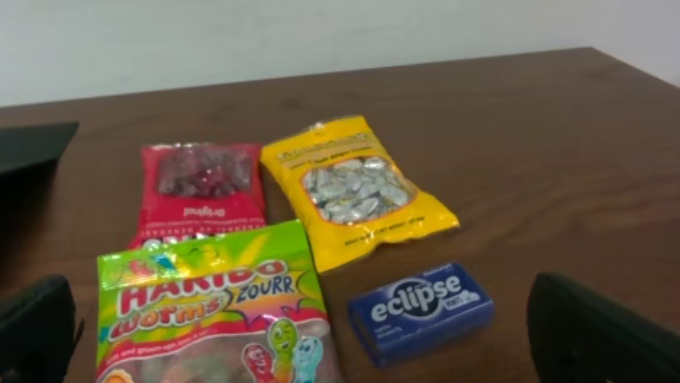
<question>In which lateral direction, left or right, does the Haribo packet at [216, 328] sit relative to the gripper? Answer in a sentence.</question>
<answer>The lateral correction needed for the Haribo packet at [216, 328] is to the left.</answer>
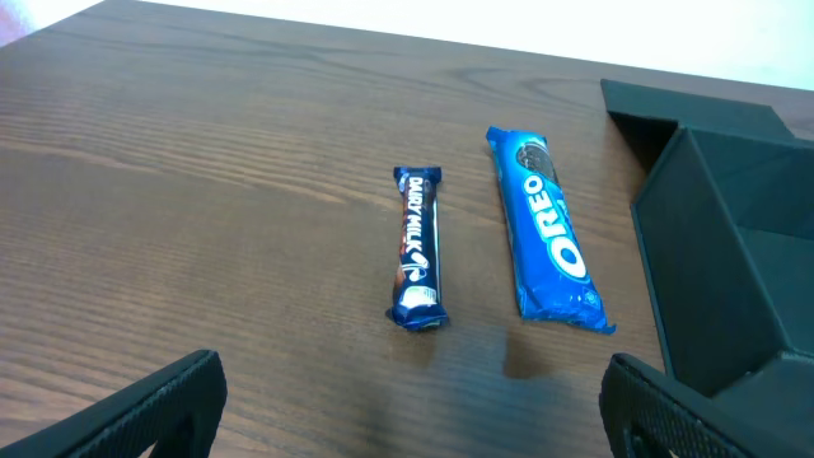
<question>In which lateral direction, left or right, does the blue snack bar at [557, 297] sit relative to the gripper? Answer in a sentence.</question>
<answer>The lateral correction needed for the blue snack bar at [557, 297] is to the right.</answer>
